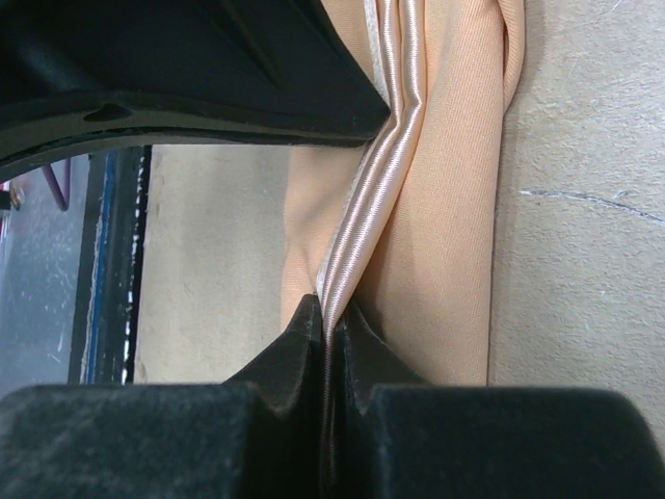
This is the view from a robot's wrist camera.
Operator: Tell me if the spot at (626, 277) is farther away than the spot at (266, 151).
[A] Yes
[B] No
Robot: [B] No
Operator: Tell me whether the spot at (231, 23) is closer to the camera than the spot at (314, 305).
[A] No
[B] Yes
Robot: [B] Yes
Operator: What is the depth value of the spot at (264, 440)?
[A] 0.3in
[B] 0.2in
[C] 0.7in
[D] 1.6in
Robot: [D] 1.6in
Operator: For the spot at (122, 460) and the spot at (399, 238), whose distance to the camera is larger?
[A] the spot at (122, 460)
[B] the spot at (399, 238)
Robot: [B] the spot at (399, 238)
